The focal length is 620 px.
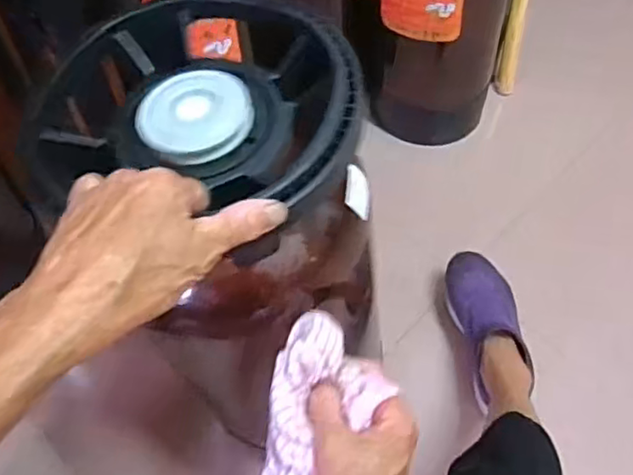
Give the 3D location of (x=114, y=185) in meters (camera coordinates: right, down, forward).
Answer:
(-0.103, -0.029, 0.325)

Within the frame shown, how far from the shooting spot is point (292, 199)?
0.36 m

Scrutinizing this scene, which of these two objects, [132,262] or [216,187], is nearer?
[132,262]

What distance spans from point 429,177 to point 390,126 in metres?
0.13

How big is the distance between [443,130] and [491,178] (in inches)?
5.46

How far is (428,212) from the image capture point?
116.7cm

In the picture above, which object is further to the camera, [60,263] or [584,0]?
[584,0]

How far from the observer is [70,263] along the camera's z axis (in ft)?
0.96

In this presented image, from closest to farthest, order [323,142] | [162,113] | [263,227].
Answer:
[263,227]
[323,142]
[162,113]

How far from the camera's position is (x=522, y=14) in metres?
1.15

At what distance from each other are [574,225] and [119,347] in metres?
0.77

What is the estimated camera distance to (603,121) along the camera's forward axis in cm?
206.4

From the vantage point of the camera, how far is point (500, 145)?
121.0 centimetres

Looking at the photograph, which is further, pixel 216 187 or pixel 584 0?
pixel 584 0

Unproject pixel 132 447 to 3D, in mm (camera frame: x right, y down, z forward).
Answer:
(-241, 273, 867)

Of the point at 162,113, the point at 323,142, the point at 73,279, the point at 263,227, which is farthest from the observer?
the point at 162,113

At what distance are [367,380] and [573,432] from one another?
2.398ft

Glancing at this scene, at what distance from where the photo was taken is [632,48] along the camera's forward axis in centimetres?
195.5

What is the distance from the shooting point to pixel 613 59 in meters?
2.01

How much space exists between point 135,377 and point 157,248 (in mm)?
649

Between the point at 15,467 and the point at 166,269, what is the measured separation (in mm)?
696

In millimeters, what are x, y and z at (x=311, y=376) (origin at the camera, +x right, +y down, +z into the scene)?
(-2, 95, 446)

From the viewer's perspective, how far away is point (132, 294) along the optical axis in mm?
294
